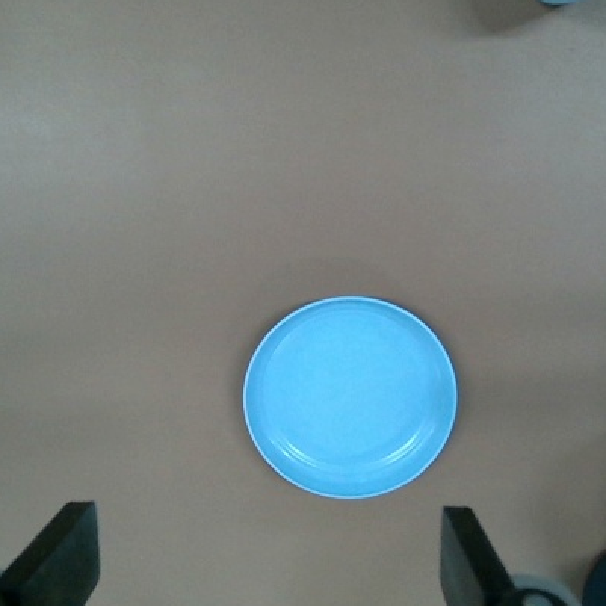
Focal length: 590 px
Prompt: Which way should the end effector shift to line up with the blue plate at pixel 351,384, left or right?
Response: Right

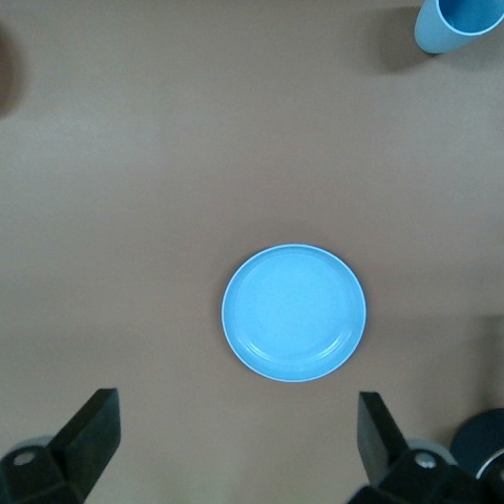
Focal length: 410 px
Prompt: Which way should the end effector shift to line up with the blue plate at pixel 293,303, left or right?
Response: Right

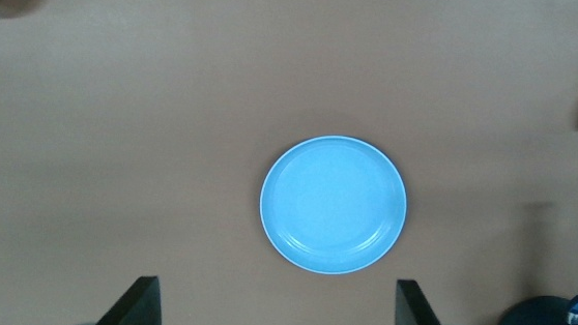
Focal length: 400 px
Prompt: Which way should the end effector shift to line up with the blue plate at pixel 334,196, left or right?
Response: Right

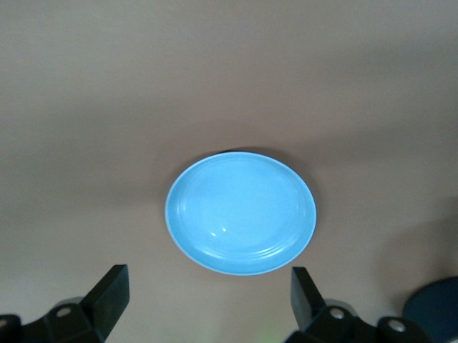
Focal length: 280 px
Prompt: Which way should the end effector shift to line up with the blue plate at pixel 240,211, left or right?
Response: Right

